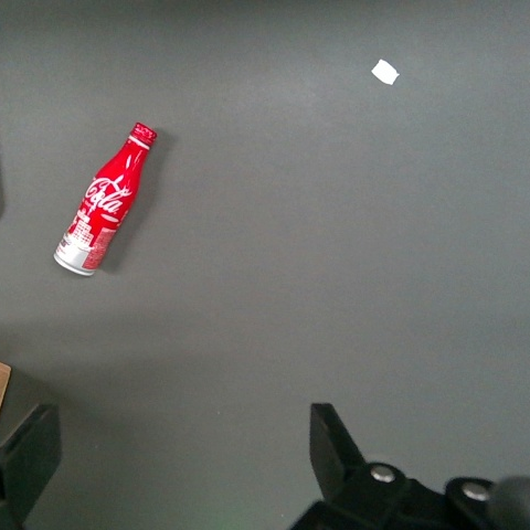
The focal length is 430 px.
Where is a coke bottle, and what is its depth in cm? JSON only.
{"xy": [109, 195], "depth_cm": 47.4}
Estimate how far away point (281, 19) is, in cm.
48.7
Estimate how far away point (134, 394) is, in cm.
57.1
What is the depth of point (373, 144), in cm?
50.8
